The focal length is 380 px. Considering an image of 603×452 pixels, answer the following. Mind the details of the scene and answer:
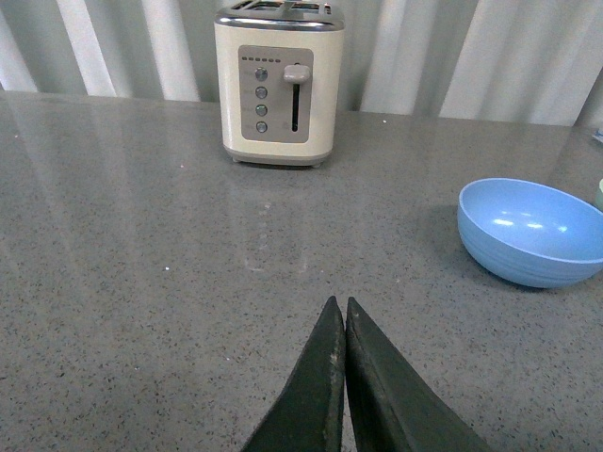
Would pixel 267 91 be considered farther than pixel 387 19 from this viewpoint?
No

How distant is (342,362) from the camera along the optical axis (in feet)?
0.262

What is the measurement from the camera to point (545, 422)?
0.232 metres

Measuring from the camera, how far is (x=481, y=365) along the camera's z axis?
10.40 inches

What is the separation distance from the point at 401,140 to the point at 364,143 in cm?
7.1

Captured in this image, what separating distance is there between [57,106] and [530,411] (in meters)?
0.841

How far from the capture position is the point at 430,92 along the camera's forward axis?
727 mm

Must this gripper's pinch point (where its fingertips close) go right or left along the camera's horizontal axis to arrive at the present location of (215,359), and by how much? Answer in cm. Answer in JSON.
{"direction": "left", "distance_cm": 6.8}

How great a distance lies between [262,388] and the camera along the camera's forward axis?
0.797ft

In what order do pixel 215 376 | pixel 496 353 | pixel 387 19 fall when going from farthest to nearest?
1. pixel 387 19
2. pixel 496 353
3. pixel 215 376

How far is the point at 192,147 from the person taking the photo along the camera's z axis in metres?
0.566

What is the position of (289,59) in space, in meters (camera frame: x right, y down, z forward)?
(-0.013, -0.190, 0.413)

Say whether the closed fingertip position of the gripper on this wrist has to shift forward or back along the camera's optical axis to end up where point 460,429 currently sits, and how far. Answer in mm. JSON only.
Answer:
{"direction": "back", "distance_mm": 43}

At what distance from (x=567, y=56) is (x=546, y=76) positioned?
1.75 inches

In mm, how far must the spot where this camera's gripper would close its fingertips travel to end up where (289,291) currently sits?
219

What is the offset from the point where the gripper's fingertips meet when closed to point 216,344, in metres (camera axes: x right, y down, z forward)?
(-0.070, 0.060, 0.169)

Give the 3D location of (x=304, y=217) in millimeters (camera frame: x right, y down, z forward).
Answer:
(4, -15, 416)

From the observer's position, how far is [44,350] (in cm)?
26.0

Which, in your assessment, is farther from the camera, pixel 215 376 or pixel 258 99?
pixel 258 99

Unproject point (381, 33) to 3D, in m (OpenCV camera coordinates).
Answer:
(0.138, -0.343, 0.646)

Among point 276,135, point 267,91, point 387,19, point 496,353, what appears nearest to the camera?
point 496,353

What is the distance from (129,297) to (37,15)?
2.227ft

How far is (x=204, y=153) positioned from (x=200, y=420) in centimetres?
40.3

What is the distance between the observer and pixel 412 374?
0.233ft

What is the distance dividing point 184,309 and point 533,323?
0.280 metres

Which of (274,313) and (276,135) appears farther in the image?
(276,135)

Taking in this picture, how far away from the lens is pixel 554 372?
0.262m
